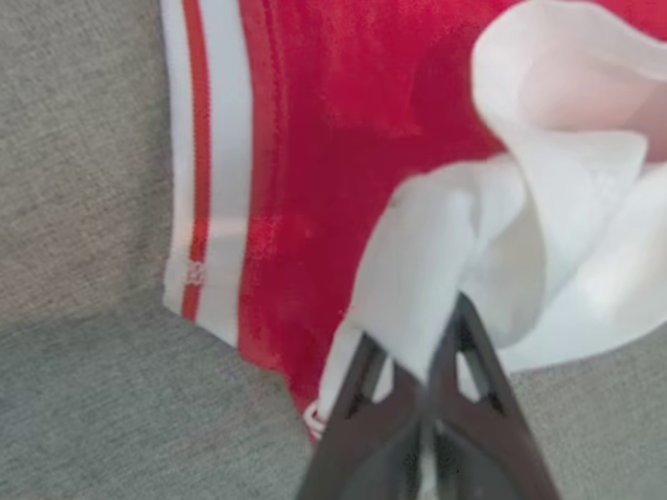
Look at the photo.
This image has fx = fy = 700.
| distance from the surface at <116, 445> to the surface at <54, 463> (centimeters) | 1.5 |
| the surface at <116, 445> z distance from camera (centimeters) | 19.0 |
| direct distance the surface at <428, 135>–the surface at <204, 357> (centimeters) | 8.0 |
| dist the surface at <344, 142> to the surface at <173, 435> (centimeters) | 8.8 |
